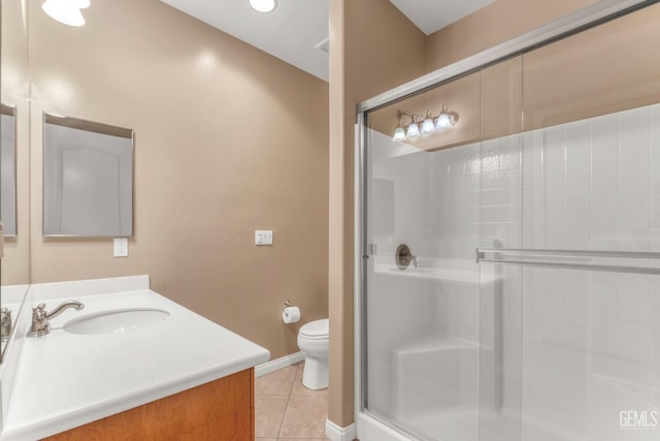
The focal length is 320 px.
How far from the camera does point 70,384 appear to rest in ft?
2.26

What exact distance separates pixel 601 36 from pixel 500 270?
1026mm

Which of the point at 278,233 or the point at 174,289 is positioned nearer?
the point at 174,289

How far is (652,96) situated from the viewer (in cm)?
129

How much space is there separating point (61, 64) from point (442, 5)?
2218mm

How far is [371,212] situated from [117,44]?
5.61 feet

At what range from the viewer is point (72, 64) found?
1645 millimetres

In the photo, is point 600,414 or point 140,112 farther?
point 140,112

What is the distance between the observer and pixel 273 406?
2012mm

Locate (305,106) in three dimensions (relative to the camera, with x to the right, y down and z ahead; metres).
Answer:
(-0.21, -0.99, 2.79)

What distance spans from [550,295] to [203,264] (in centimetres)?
201

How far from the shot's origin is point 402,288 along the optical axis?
1817 mm

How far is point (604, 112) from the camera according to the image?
144cm

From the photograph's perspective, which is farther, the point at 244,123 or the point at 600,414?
the point at 244,123

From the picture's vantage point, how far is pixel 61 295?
1579 mm

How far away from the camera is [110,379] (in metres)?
0.71

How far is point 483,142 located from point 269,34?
1684 millimetres

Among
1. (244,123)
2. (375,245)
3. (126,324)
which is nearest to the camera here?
(126,324)

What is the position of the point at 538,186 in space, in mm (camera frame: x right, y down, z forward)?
(986, -161, 1517)

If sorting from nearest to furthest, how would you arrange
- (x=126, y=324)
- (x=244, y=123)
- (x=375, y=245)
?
(x=126, y=324), (x=375, y=245), (x=244, y=123)

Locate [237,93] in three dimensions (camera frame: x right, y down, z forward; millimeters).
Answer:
(-673, -926, 2344)

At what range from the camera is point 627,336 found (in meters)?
1.42

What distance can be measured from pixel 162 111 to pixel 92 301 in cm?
115
